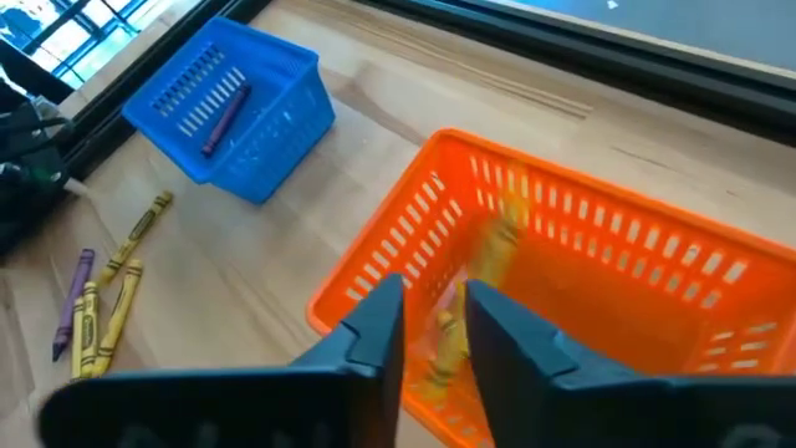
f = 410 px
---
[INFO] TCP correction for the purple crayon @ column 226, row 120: Left by 168mm, up by 18mm
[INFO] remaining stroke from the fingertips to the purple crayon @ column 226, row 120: 271mm
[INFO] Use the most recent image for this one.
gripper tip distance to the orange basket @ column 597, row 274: 118mm
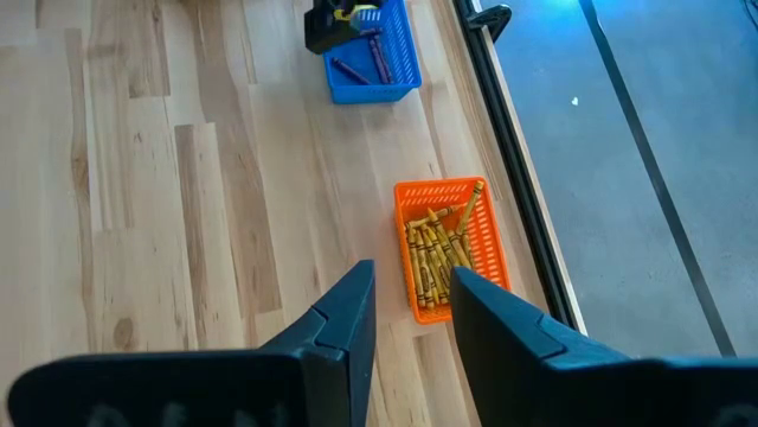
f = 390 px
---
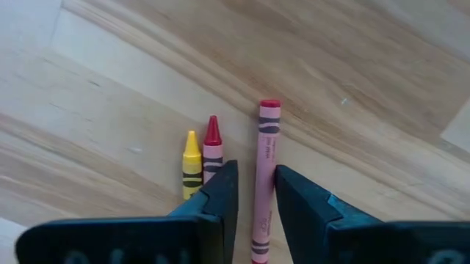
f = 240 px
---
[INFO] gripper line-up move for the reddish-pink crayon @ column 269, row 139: Right by 3mm, up by 17mm
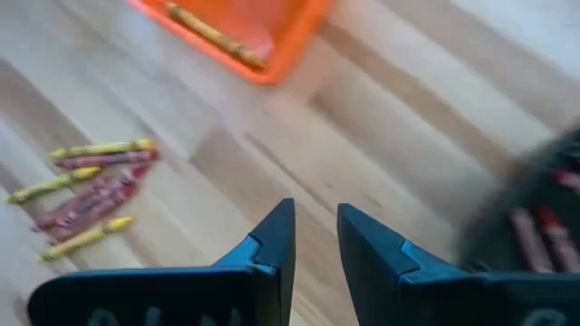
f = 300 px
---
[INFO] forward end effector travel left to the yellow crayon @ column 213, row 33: 144mm
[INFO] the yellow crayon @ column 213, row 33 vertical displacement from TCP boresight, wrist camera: Up by 70mm
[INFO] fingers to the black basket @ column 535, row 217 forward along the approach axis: 65mm
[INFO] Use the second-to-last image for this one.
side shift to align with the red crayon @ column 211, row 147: Left by 22mm
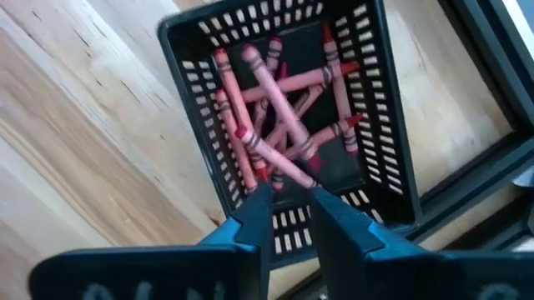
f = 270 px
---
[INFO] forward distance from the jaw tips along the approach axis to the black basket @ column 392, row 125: 56mm
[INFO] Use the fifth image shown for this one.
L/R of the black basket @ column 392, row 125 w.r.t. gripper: Right
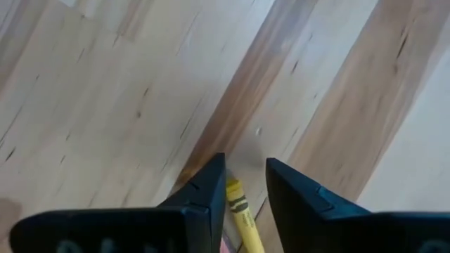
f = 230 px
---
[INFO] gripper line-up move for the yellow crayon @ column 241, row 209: Left by 4mm, down by 21mm
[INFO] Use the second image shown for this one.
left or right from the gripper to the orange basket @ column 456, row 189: Right
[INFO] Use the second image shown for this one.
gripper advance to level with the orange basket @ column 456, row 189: 335mm
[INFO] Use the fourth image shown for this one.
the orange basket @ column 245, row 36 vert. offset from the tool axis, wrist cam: Up by 68mm
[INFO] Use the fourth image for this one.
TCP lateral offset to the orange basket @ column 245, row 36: Left by 48mm
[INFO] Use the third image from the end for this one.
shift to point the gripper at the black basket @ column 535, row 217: Right by 141mm, down by 41mm
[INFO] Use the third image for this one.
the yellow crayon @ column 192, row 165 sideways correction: Left by 31mm
